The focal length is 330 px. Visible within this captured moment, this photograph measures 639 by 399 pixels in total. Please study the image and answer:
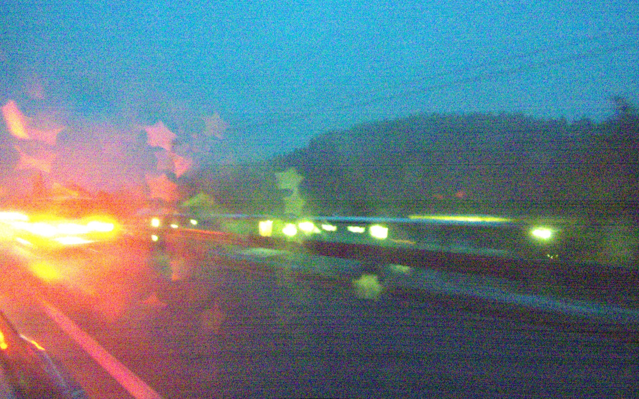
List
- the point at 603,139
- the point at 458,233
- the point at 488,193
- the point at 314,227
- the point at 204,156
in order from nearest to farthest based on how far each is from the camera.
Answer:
the point at 204,156
the point at 488,193
the point at 458,233
the point at 603,139
the point at 314,227

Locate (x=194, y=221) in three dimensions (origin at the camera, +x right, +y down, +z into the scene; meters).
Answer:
(-18.38, 3.50, 50.70)

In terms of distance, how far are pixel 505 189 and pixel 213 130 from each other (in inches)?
697

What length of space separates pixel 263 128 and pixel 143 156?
1776 mm

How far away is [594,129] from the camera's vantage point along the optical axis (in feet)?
112

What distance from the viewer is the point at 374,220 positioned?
41.6 meters

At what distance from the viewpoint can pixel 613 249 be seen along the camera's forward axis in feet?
42.0

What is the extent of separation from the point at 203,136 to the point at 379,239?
3296 cm

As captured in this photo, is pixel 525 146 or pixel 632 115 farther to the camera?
pixel 632 115

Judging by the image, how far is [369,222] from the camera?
120ft

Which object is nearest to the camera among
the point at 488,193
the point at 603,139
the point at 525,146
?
the point at 525,146

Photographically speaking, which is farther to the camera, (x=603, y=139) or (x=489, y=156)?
(x=603, y=139)

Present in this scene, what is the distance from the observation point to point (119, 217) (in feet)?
30.5

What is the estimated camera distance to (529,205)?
16.8m

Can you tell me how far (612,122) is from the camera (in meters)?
33.2

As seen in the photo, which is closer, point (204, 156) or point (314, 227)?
point (204, 156)

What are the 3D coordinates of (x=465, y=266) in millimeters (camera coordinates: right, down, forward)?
(12878, 5672, 28399)

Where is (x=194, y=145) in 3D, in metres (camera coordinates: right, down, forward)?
(-1.13, -0.48, 3.12)

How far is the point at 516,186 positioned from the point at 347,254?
866 inches

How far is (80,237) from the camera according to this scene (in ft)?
28.4

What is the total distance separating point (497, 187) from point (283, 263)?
3139cm

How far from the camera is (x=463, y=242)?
28.8 m

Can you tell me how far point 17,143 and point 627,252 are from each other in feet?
59.2
